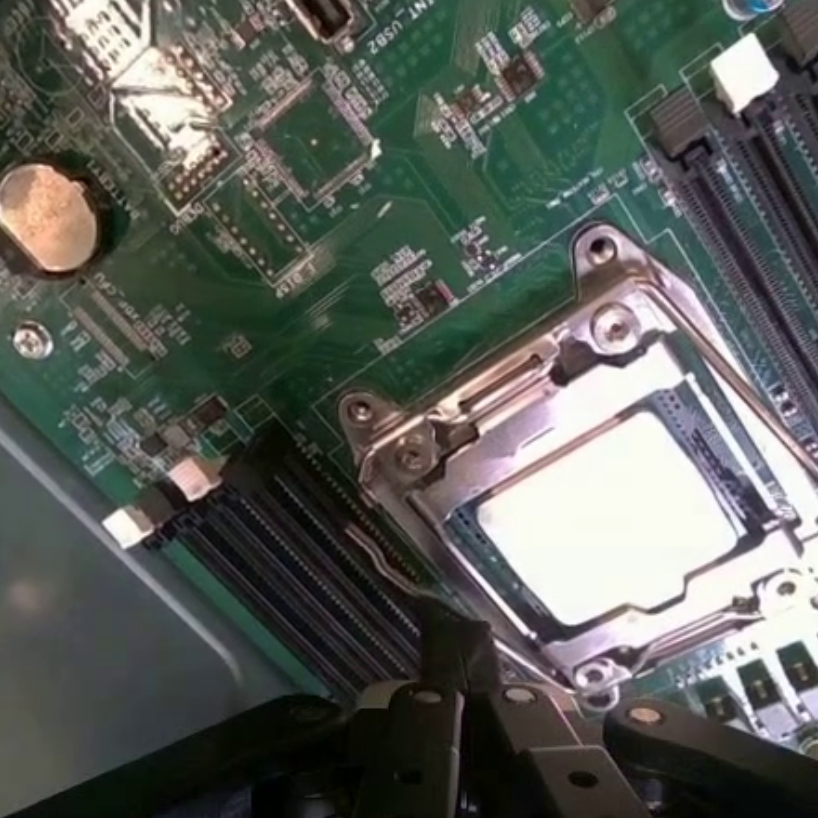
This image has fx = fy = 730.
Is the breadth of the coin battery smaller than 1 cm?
Nope.
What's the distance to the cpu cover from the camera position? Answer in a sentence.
Its depth is about 13.7 cm.
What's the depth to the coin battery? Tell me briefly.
Somewhere near 13.4 cm.
